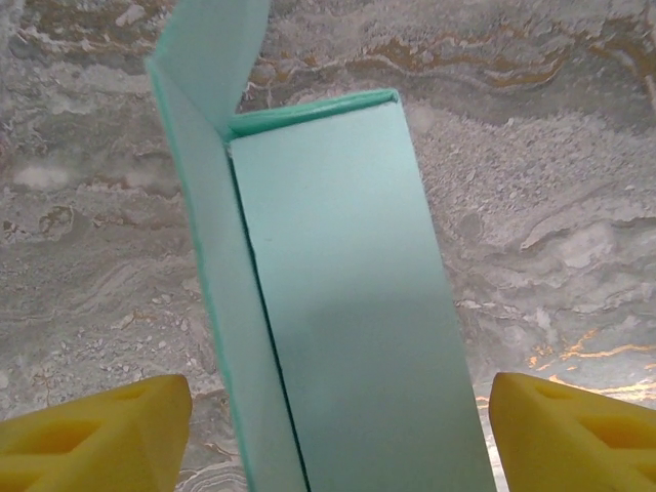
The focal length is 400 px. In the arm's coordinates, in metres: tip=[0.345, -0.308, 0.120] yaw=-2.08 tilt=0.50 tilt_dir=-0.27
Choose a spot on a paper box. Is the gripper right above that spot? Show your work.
Paper box: pixel (349, 309)
Spot straight below the gripper: (338, 397)
Gap right in the picture ≈ 0.003 m
Gap up in the picture ≈ 0.021 m
Picture right, in the arm's axes = (cos(yaw), sin(yaw)) = (cos(-2.08), sin(-2.08)) = (-0.487, -0.873)
Picture up, in the arm's axes = (-sin(yaw), cos(yaw)) = (0.873, -0.487)
Move = gap right × picture right + gap up × picture up = 0.003 × (-0.487, -0.873) + 0.021 × (0.873, -0.487) = (0.017, -0.013) m
Target = tip + move = (0.345, -0.308) + (0.017, -0.013) = (0.362, -0.321) m
Distance to move = √(0.017² + (-0.013)²) = 0.021 m
Lined up (within 0.02 m)? 0.021 ≥ 0.02, so no
